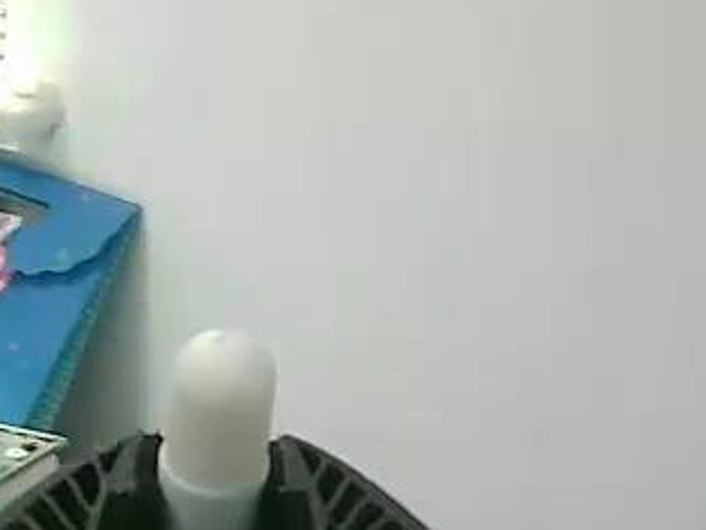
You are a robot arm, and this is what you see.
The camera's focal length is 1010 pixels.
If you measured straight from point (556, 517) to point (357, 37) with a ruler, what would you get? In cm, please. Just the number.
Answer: 28
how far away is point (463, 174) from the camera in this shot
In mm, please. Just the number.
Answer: 536
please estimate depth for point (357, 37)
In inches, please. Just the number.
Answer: 22
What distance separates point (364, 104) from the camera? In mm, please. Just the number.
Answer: 560
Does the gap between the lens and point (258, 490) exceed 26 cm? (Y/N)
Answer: N.
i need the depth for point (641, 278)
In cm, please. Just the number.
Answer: 50
